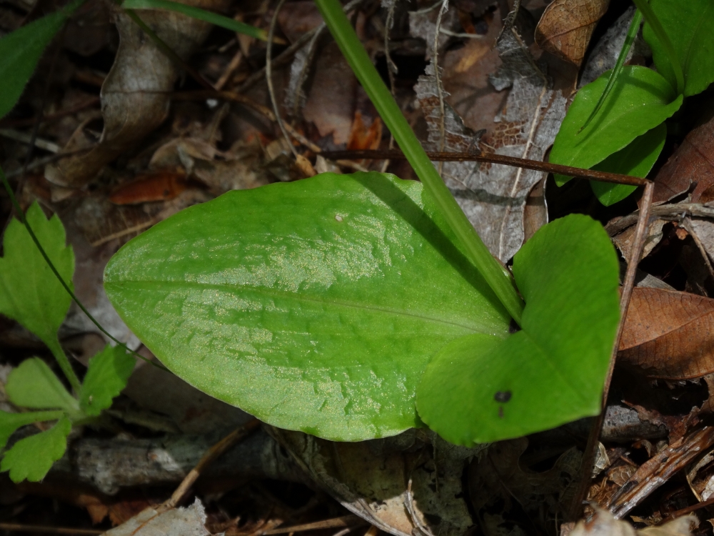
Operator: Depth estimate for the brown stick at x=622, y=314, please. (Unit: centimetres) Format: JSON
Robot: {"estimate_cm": 14.4}
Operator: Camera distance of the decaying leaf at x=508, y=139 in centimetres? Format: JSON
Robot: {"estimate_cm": 18.4}
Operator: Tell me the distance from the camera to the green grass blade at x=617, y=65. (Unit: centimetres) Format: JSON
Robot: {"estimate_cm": 15.9}
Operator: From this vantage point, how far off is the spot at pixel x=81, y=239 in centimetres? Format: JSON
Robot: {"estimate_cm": 22.3}
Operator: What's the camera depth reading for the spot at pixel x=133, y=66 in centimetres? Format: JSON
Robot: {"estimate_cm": 21.8}
